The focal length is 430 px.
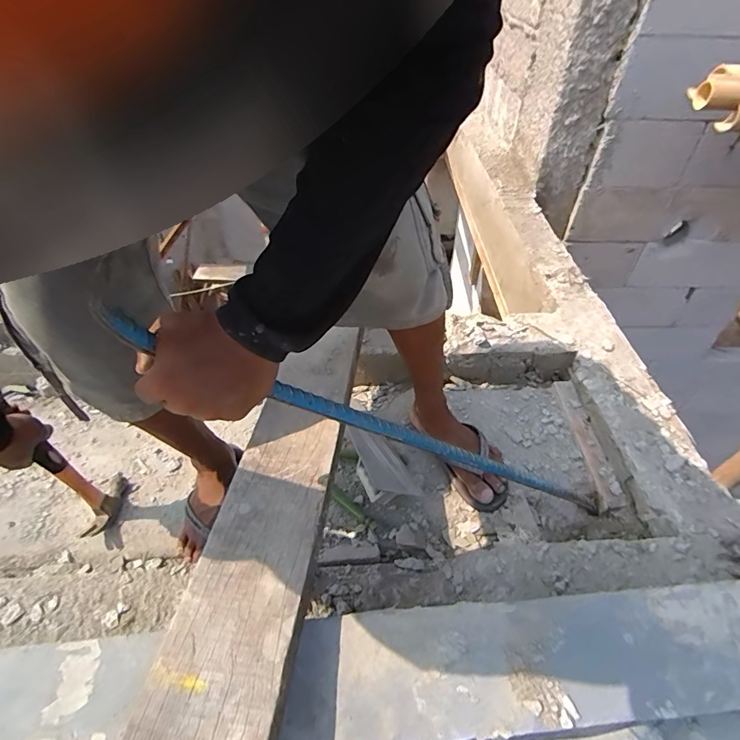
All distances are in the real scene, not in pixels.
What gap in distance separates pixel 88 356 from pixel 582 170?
4.662 ft

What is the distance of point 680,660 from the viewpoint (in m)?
0.43

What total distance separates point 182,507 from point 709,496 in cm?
87.6

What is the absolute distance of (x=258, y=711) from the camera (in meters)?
0.36

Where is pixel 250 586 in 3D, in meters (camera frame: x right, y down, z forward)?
(-0.122, 0.221, 0.435)

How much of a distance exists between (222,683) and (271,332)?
310mm

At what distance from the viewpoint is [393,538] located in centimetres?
72.5

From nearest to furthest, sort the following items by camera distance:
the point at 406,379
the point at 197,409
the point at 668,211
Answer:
the point at 197,409
the point at 406,379
the point at 668,211

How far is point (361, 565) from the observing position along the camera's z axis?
663mm

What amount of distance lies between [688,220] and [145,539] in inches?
70.79

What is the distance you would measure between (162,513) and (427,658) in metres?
0.54

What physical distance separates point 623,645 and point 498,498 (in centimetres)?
30.5

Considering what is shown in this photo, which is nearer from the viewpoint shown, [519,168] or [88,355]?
[88,355]

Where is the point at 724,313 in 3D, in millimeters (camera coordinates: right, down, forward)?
(1398, -223, 1687)

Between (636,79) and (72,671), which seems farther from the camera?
(636,79)

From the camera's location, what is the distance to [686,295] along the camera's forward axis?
162.8cm

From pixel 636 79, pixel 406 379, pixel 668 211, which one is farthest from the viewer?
pixel 668 211

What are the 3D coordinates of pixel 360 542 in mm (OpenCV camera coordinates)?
(-17, 291, 721)

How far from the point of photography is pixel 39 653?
0.43 meters

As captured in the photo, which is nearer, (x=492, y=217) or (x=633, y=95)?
(x=633, y=95)

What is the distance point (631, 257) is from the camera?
59.12 inches

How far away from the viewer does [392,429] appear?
489 mm

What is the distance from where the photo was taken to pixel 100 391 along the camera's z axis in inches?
19.53
